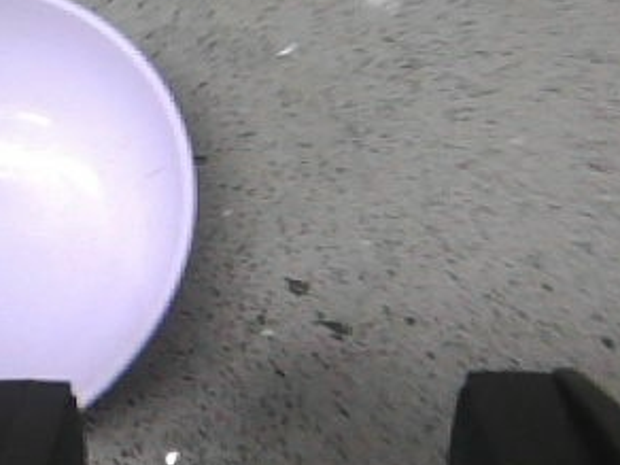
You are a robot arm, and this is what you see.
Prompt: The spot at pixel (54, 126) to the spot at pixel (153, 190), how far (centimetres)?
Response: 4.5

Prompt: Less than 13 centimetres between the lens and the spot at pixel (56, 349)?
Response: nope

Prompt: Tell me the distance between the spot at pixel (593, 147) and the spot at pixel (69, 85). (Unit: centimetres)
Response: 17.0

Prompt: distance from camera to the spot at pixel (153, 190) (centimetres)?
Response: 28.7

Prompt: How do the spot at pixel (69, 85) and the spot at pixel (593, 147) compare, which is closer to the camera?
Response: spot at pixel (69, 85)

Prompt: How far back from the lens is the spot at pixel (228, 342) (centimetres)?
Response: 31.5

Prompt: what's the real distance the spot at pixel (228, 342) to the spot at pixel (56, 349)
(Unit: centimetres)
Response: 5.1

